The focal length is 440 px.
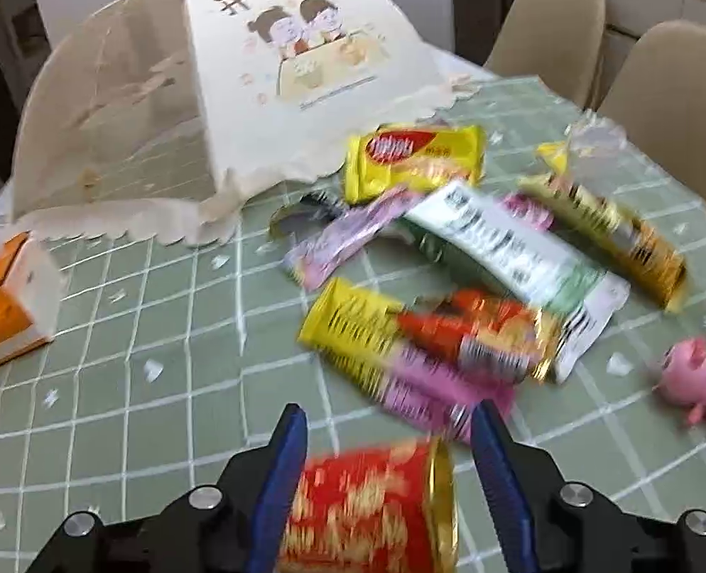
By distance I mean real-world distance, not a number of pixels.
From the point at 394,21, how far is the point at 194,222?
1.188 feet

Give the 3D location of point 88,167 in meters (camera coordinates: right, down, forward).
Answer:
(-0.301, -0.137, 0.416)

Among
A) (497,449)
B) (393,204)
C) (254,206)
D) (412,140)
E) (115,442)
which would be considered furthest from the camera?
(254,206)

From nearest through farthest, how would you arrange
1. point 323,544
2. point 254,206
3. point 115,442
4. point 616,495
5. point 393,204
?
point 323,544 < point 616,495 < point 115,442 < point 393,204 < point 254,206

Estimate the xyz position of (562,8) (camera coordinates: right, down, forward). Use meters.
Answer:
(0.586, -0.823, 0.975)

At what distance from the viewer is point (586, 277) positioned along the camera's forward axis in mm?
245

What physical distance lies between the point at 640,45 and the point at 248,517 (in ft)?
3.54

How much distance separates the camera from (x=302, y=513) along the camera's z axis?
0.14 m

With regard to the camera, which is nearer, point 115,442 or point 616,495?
point 616,495

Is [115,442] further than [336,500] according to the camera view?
Yes

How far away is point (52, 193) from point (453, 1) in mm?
1943

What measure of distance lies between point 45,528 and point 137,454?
92 mm

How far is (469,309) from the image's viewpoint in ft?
0.76

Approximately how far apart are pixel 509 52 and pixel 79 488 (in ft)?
4.86

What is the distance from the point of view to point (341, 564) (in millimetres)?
132

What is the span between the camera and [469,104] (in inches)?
20.15

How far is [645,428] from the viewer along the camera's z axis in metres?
0.20

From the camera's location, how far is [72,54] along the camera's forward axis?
40.8 centimetres

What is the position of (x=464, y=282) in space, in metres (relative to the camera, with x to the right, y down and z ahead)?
(0.075, -0.003, 0.290)

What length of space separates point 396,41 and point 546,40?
0.88m

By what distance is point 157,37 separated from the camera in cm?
39.5

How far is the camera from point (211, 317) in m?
0.30

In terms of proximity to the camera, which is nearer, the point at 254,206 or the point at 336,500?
the point at 336,500
